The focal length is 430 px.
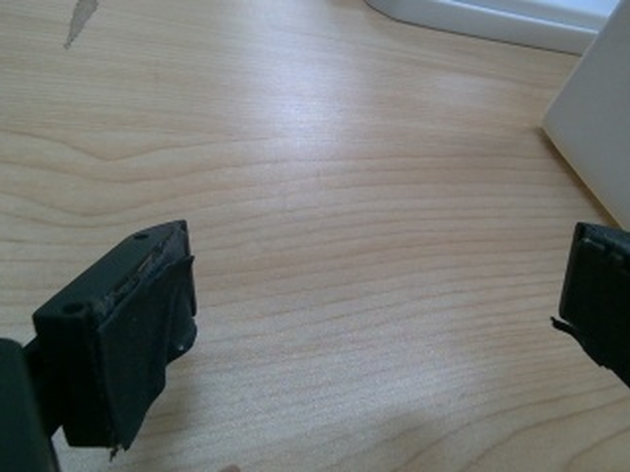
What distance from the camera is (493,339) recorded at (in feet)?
0.435

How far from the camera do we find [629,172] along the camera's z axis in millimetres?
177

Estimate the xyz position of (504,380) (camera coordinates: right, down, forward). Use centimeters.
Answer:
(5.7, 4.3, 12.4)

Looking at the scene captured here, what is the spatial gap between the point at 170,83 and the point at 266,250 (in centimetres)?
9.0

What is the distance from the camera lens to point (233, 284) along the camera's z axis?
125mm

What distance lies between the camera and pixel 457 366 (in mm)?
123

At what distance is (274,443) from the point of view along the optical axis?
0.328 feet

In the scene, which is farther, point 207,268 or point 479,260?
point 479,260

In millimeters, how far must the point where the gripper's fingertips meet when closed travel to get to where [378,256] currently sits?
31

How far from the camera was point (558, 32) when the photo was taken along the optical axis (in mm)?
298

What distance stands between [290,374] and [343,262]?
0.042 meters

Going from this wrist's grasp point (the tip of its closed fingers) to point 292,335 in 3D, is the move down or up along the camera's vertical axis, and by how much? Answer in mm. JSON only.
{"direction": "down", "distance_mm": 20}

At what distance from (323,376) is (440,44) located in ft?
0.769

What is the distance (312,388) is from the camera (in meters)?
0.110

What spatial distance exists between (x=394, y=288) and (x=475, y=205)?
0.062 metres

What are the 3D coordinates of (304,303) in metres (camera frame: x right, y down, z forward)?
(-0.003, 0.020, 0.126)

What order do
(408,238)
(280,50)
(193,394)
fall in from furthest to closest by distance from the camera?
1. (280,50)
2. (408,238)
3. (193,394)

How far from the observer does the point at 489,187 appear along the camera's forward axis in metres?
0.183

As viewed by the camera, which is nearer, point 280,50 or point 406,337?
point 406,337

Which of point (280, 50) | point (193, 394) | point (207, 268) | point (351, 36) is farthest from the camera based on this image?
point (351, 36)

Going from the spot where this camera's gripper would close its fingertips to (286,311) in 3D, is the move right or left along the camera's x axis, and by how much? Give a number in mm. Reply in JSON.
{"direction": "left", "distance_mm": 23}

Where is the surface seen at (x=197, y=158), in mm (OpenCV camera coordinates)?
(-41, -27, 153)

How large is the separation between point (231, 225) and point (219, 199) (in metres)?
0.011

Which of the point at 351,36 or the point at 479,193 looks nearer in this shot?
the point at 479,193

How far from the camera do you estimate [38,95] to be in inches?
6.09

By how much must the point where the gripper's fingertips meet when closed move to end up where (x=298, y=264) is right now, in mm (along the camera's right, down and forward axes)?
(-20, 1, 21)

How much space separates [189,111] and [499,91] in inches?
6.99
